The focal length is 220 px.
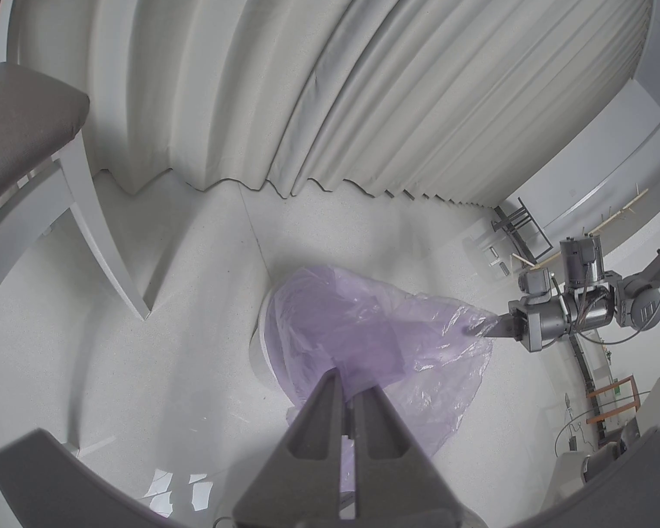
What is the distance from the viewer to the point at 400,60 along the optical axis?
48.9 centimetres

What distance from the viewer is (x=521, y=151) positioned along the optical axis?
1346 mm

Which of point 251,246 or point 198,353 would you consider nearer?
point 198,353

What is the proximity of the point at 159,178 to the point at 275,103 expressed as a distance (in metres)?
0.42

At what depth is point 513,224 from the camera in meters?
2.44

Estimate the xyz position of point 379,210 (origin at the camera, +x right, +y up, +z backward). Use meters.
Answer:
(0.236, 0.257, -1.043)

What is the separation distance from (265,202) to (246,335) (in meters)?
0.44

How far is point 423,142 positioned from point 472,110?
304mm

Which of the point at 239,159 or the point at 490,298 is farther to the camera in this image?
the point at 490,298

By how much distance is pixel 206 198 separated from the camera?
62.1 centimetres

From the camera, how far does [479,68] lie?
1.723ft

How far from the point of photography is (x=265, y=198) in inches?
28.99

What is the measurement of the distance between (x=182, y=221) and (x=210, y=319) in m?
0.29

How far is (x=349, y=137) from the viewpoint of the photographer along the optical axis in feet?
2.37

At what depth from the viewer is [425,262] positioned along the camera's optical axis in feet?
3.31

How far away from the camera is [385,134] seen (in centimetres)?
78.4

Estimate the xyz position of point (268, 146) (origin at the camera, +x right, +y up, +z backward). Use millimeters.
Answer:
(-177, 331, -583)

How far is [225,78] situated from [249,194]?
15.15 inches

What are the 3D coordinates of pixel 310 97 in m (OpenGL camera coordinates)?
(-0.056, 0.428, -0.493)

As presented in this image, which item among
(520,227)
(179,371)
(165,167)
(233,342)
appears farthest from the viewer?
(520,227)

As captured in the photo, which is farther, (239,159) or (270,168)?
(270,168)

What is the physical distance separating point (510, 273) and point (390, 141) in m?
1.78

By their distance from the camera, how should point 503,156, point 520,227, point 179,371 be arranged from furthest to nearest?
point 520,227, point 503,156, point 179,371
